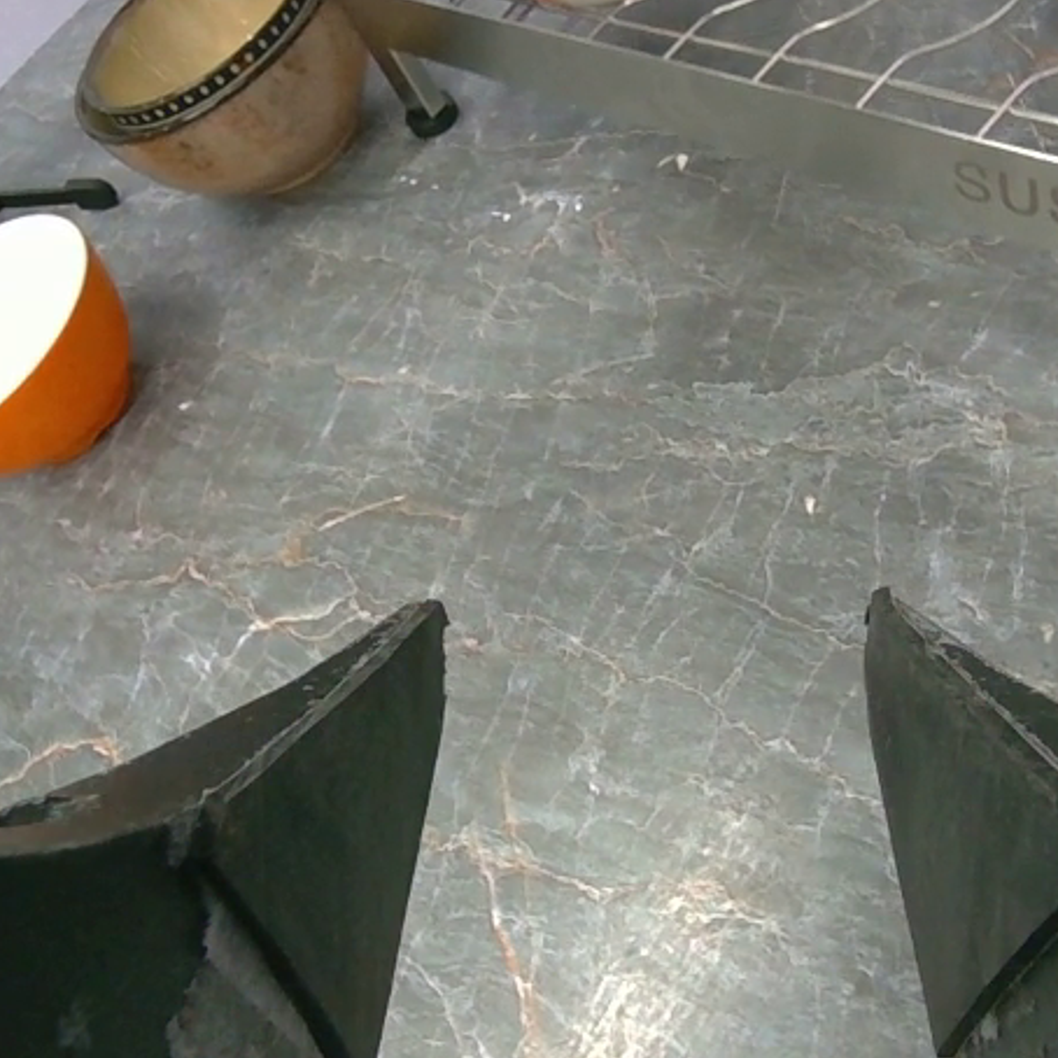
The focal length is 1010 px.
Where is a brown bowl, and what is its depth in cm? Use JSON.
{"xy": [227, 64], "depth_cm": 38.4}
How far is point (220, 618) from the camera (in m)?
0.34
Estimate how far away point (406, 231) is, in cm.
41.0
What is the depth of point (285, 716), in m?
0.10
